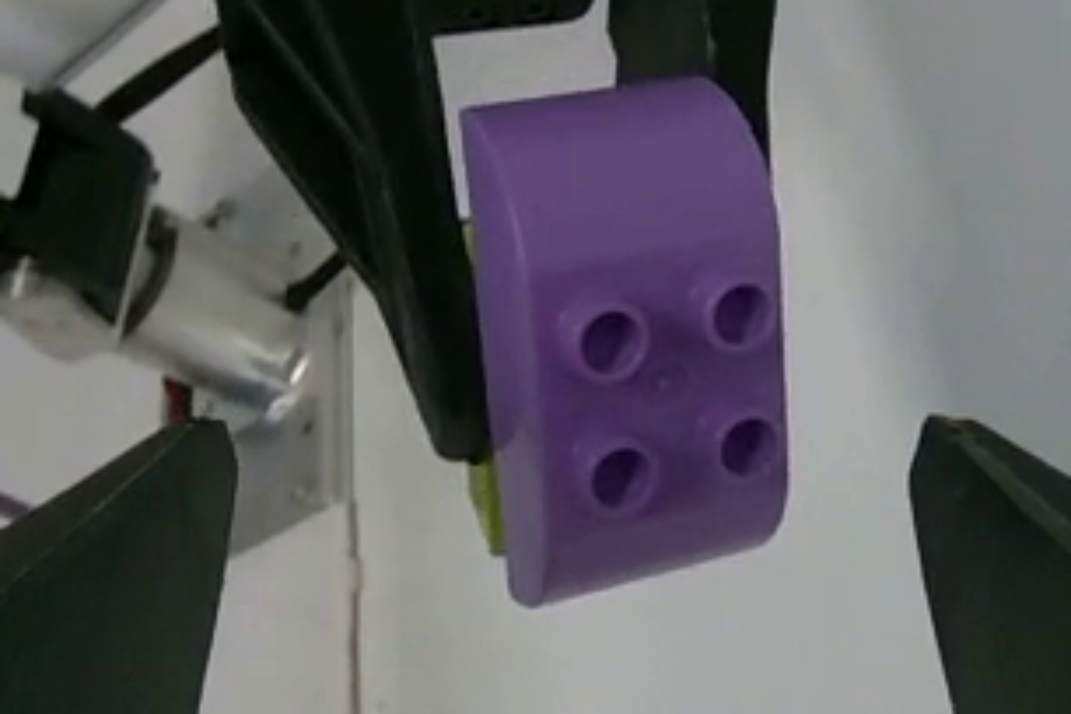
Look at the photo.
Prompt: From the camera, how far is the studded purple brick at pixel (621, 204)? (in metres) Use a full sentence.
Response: Relative to the camera, the studded purple brick at pixel (621, 204) sits at a depth of 0.15 metres.

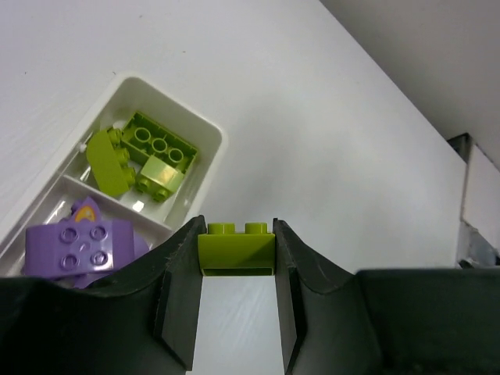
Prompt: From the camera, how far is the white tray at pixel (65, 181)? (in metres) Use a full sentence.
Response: Relative to the camera, the white tray at pixel (65, 181) sits at a depth of 0.21 metres.

